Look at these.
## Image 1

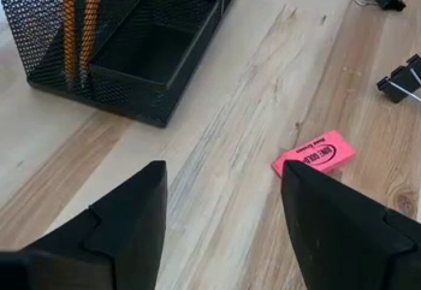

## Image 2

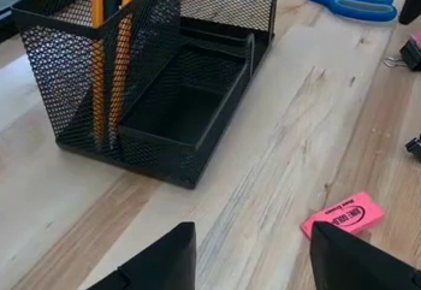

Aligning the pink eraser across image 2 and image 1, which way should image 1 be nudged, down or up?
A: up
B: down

B: down

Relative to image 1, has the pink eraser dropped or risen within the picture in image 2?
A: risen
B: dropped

B: dropped

